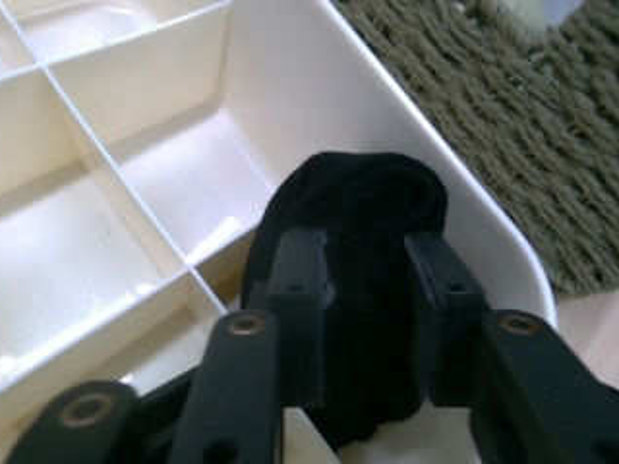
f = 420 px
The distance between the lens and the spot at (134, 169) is 15 cm.
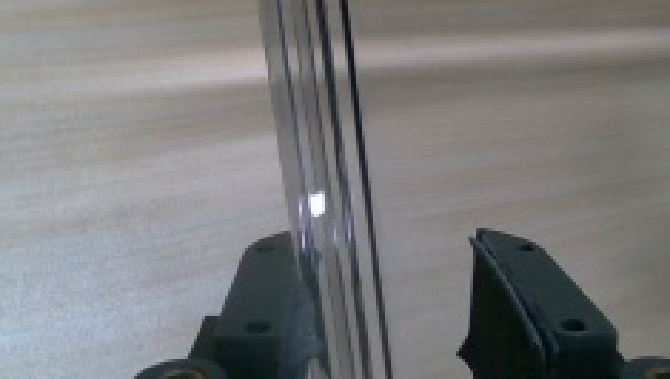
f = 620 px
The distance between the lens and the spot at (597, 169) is 21 cm.
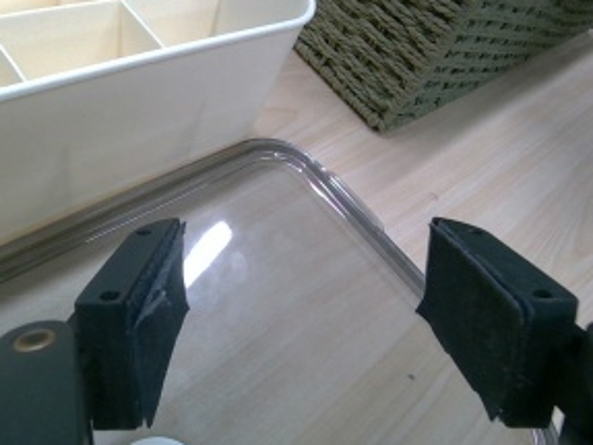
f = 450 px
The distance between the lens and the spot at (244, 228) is 21 cm.
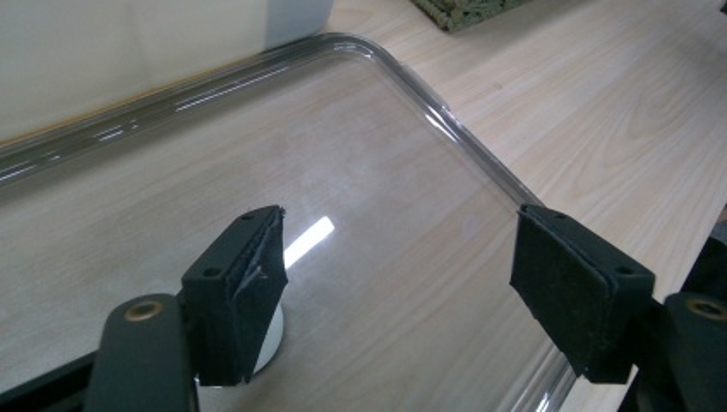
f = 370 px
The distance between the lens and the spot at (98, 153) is 15 cm.
